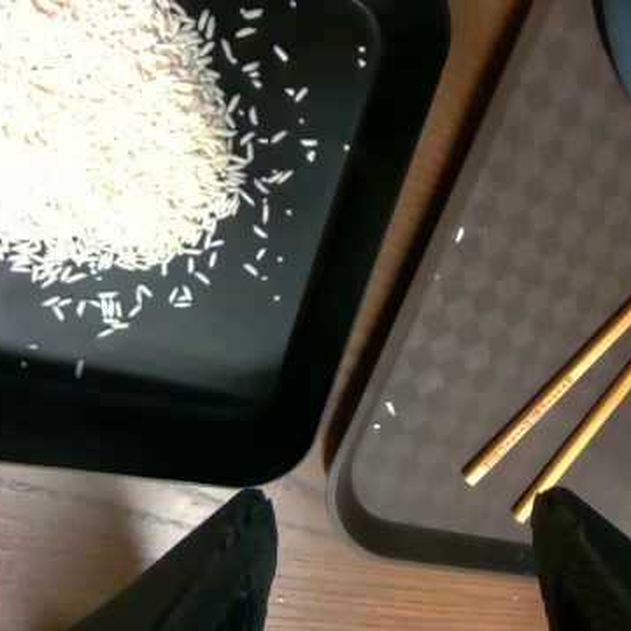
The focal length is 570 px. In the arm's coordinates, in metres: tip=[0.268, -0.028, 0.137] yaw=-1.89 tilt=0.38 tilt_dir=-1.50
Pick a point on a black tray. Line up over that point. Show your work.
Black tray: at (193, 404)
Going straight down, the gripper lands at: (266, 291)
Offset right in the image: about -0.032 m
Offset up in the image: about -0.045 m
Image right, in the arm's axes = (cos(yaw), sin(yaw)) = (cos(-1.89), sin(-1.89)) = (-0.314, -0.949)
Image up, in the arm's axes = (-sin(yaw), cos(yaw)) = (0.949, -0.314)
Move = offset right * image right + offset up * image up = -0.032 * (-0.314, -0.949) + (-0.045) * (0.949, -0.314) = (-0.033, 0.044) m
New position = tip + move = (0.268, -0.028) + (-0.033, 0.044) = (0.235, 0.016) m
Distance to move = sqrt((-0.033)^2 + 0.044^2) = 0.055 m
Lined up to begin with (within 0.02 m)? 0.055 >= 0.02, so no
